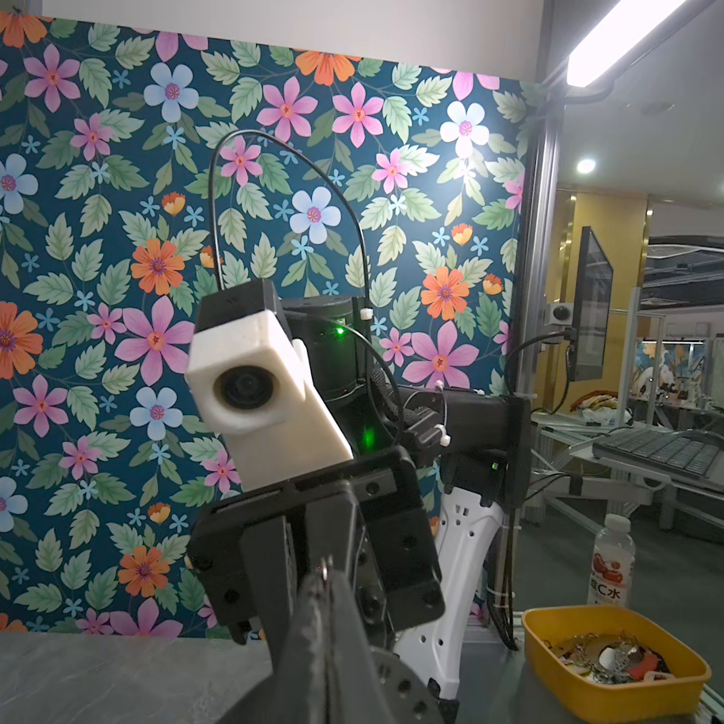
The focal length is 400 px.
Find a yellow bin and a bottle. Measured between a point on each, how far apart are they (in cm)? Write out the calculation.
Yellow bin: pixel (599, 702), depth ≈ 55.7 cm
Bottle: pixel (611, 577), depth ≈ 77.5 cm
Gap in the image plane ≈ 17.8 cm
Depth gap = 77.5 - 55.7 = 21.8 cm
Total distance = sqrt(gap in the image plane^2 + depth gap^2) = sqrt(17.8^2 + 21.8^2) = 28.1 cm
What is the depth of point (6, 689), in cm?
54.5
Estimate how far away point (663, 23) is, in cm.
49.9
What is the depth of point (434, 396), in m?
0.324
